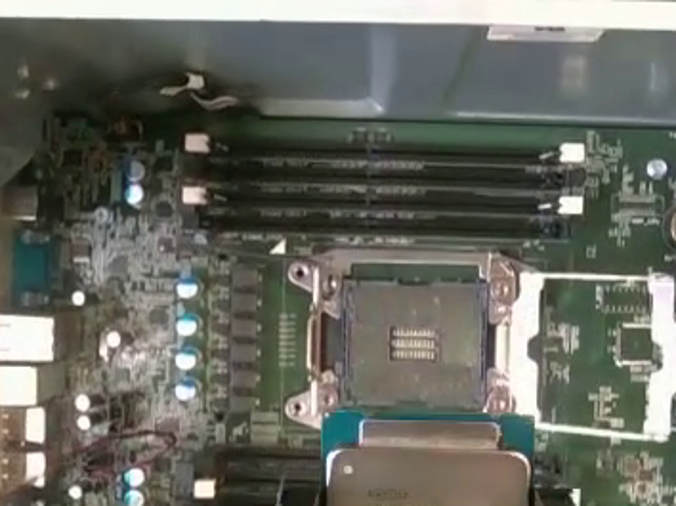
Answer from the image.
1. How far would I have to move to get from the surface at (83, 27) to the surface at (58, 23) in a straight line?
Approximately 0.006 metres.
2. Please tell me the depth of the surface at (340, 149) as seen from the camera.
Approximately 0.308 metres.
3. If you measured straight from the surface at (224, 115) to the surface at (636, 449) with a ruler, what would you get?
Approximately 0.217 metres.
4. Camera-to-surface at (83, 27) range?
Approximately 0.212 metres.
